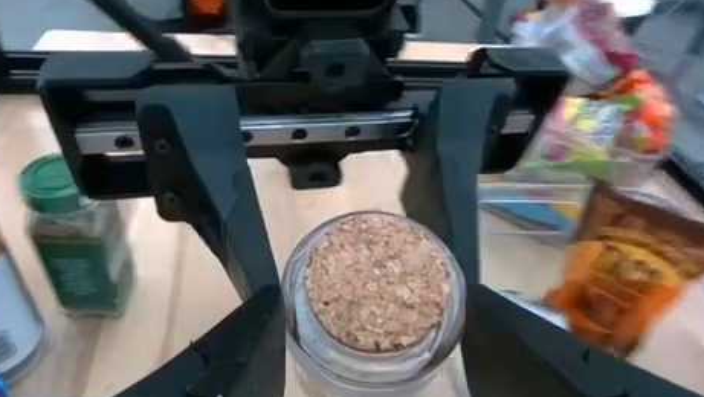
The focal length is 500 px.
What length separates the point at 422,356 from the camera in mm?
95

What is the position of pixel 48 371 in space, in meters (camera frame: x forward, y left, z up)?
(0.289, 0.190, -0.109)

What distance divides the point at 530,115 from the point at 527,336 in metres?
0.139

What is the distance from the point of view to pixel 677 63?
309.5cm

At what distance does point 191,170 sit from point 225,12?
8.148ft

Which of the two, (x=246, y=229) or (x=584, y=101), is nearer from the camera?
(x=246, y=229)

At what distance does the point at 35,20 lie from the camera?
2.518 meters

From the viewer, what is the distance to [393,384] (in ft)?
0.315

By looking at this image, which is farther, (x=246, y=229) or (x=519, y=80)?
(x=519, y=80)

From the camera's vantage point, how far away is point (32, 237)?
0.901 ft

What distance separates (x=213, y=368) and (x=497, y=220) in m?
0.425

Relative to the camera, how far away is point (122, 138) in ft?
0.520

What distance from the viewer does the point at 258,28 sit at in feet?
0.575

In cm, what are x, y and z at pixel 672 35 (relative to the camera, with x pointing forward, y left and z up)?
(331.6, -207.3, 105.1)

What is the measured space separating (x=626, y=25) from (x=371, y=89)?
2207 mm

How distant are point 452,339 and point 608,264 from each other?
24.5 centimetres

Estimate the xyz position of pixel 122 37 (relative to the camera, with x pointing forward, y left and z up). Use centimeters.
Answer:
(66.7, 31.8, 22.4)

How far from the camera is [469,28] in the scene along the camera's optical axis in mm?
3102

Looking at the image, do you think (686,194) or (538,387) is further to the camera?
(686,194)

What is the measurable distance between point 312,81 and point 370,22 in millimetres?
32

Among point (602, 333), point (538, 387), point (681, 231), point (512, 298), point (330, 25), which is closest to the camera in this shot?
point (538, 387)

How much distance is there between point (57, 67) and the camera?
0.469 ft

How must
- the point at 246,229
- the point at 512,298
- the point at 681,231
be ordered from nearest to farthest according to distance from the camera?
the point at 246,229
the point at 681,231
the point at 512,298
